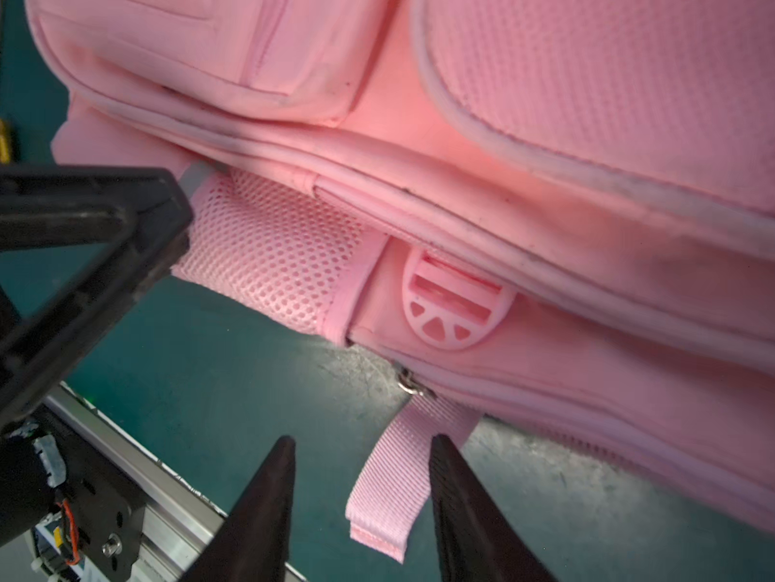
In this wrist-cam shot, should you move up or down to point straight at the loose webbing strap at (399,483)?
down
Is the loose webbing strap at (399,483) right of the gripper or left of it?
right
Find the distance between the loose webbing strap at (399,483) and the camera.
121 millimetres
